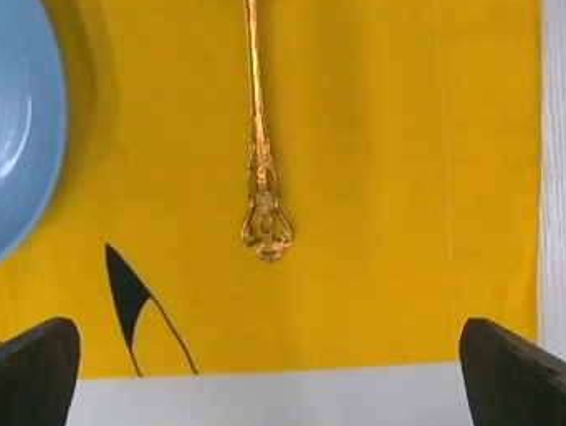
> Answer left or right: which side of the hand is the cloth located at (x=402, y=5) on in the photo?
right
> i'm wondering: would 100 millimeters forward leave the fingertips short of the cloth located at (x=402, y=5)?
Yes
